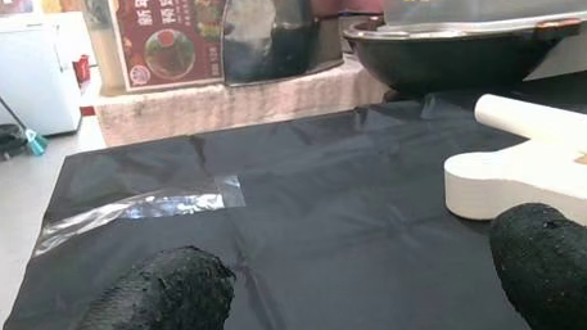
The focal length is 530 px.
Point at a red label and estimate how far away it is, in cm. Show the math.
Location: (167, 19)
Opposite edges: (116, 36), (221, 31)
Apparent span = sqrt((221 - 116)^2 + (36 - 31)^2) = 105 px
True span: about 18.5 cm
Distance from the camera = focal length * true span / apparent span = 530 * 18.5 / 105 = 93.4 cm
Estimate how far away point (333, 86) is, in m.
1.067
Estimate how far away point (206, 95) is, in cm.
99.5
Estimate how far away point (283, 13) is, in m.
1.020
